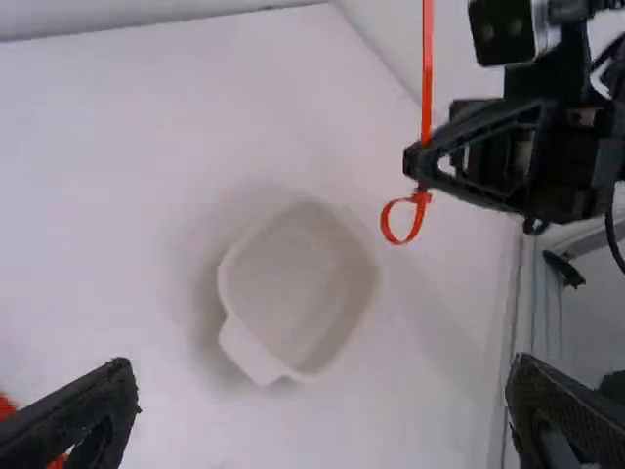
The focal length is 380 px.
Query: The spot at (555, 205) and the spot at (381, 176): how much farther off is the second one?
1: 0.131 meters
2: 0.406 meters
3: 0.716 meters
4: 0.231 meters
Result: 2: 0.406 meters
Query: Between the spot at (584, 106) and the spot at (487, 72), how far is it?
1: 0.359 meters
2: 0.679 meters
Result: 2: 0.679 meters
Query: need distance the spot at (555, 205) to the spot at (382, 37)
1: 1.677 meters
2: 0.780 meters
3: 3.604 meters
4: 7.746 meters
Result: 2: 0.780 meters
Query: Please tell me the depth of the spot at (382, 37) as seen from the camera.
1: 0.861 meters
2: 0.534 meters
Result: 1: 0.861 meters
